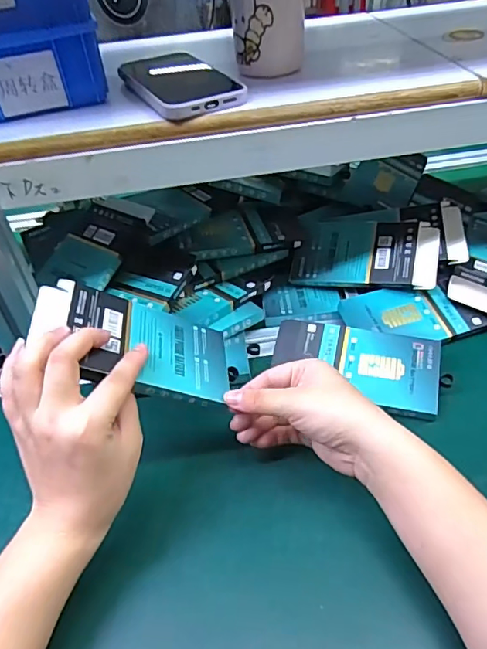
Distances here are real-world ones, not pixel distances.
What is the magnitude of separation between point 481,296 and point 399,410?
165mm

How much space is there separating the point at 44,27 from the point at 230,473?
38.8 centimetres

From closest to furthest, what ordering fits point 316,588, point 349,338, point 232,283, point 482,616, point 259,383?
point 482,616, point 316,588, point 259,383, point 349,338, point 232,283

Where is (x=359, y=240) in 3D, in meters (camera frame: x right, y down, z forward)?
(0.129, -0.093, 0.559)

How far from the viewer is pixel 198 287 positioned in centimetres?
54.8

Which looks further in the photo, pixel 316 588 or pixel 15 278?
pixel 15 278

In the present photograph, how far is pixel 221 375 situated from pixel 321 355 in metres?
0.118

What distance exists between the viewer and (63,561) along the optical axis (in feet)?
1.039

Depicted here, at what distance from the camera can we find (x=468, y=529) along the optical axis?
30.4 centimetres

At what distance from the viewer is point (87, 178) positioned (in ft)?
1.362

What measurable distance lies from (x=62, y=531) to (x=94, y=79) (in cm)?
35.5

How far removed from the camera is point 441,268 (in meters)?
0.537

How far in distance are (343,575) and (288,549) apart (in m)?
0.043

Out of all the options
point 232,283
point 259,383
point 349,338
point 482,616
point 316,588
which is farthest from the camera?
point 232,283

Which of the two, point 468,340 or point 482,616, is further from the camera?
point 468,340

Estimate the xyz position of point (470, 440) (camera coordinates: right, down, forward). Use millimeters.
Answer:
(194, 99, 431)

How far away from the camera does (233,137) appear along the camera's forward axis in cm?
43.5

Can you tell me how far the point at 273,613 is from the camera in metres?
0.347

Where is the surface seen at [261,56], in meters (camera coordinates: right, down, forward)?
(0.016, -0.239, 0.449)

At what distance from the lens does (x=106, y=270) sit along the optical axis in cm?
51.2

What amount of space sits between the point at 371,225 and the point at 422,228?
2.12 inches

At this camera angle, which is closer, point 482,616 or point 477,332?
point 482,616

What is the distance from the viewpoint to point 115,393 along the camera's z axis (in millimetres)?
336
